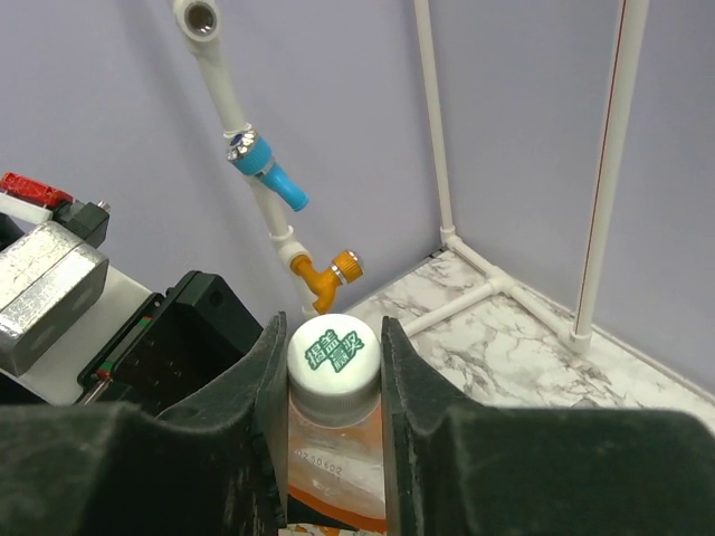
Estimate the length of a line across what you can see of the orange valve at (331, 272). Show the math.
Real size ≈ 7.1 cm
Edges: (309, 286), (358, 256)
Apparent size = √((358 - 309)² + (286 - 256)²) = 57 px
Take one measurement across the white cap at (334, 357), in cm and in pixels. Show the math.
Real size ≈ 3.3 cm
Edges: (334, 314), (334, 427)
Apparent size = 427 - 314 = 113 px
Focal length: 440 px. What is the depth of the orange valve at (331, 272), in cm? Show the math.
Depth = focal length · real size / apparent size = 440 · 7.1 / 57 = 54.8 cm
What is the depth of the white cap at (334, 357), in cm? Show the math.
Depth = focal length · real size / apparent size = 440 · 3.3 / 113 = 12.8 cm
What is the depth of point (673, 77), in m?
0.464
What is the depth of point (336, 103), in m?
0.731
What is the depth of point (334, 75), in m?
0.705
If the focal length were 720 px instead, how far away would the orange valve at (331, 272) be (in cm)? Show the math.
Depth = focal length · real size / apparent size = 720 · 7.1 / 57 = 89.7 cm
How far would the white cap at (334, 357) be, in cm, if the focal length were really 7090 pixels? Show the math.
Depth = focal length · real size / apparent size = 7090 · 3.3 / 113 = 207.1 cm
